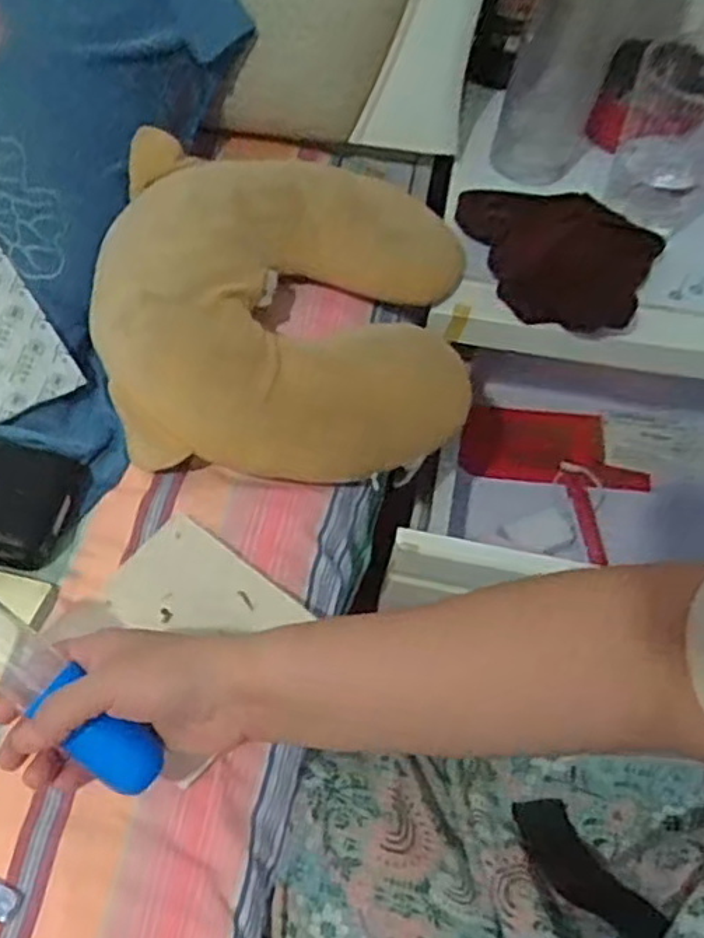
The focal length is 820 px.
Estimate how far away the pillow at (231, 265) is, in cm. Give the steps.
Edges: (92, 279), (461, 279)
Real size ≈ 27.4 cm
Size in pixels = 461 - 92 = 369 px
Depth = focal length * real size / size in pixels = 820 * 27.4 / 369 = 60.9 cm
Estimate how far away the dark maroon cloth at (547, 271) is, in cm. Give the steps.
Edges: (454, 211), (663, 252)
Real size ≈ 16.7 cm
Size in pixels = sqrt((663 - 454)^2 + (252 - 211)^2) = 213 px
Depth = focal length * real size / size in pixels = 820 * 16.7 / 213 = 64.3 cm
